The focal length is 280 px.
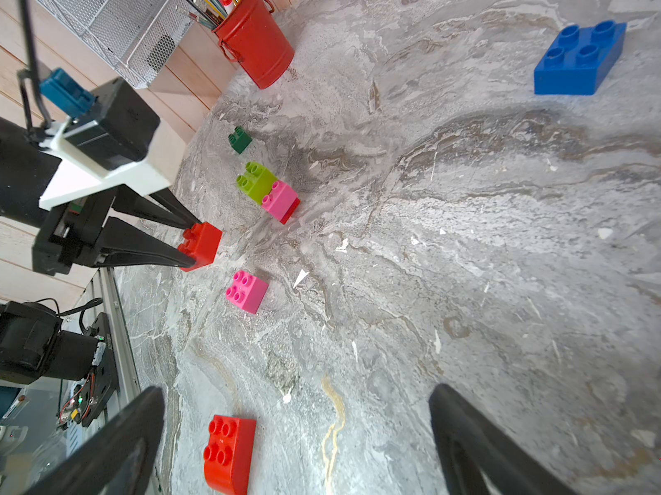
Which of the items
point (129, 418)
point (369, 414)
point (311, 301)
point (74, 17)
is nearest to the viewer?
point (129, 418)

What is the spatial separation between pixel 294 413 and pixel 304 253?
0.429 feet

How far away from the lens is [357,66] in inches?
14.42

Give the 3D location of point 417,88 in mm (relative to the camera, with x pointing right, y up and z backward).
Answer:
(85, 149, -287)

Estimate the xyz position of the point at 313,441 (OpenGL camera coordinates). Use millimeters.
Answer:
(-13, -126, -195)

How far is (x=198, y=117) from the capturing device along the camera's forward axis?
65.8 cm

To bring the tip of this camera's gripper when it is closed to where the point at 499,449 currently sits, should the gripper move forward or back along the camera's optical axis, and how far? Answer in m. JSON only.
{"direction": "back", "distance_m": 0.024}

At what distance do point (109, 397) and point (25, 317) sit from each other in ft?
0.493

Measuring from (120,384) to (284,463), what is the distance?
0.997 ft

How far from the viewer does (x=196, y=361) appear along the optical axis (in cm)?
29.6

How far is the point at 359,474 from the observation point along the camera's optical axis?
17.2 cm

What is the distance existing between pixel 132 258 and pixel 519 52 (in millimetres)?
349

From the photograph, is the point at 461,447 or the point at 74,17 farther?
the point at 74,17

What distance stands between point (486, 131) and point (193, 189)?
480 mm

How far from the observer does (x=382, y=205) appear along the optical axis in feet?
0.817

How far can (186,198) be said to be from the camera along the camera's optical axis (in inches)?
20.31

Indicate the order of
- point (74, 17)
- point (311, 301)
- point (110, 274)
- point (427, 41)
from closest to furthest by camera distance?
point (311, 301), point (427, 41), point (74, 17), point (110, 274)

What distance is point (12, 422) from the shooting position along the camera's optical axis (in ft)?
1.737

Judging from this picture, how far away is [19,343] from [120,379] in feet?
0.427

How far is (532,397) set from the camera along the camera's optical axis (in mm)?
150

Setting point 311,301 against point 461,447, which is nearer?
point 461,447

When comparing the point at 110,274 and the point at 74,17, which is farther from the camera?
the point at 110,274

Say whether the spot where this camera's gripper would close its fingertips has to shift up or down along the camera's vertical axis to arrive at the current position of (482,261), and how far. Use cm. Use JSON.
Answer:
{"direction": "up", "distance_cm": 4.1}

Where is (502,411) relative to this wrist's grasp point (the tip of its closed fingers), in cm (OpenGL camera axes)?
(9.7, -2.8, -5.8)

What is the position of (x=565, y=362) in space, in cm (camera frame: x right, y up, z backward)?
(11.3, -5.2, -14.9)

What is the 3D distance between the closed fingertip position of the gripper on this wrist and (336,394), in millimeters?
116

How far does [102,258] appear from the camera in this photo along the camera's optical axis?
191 mm
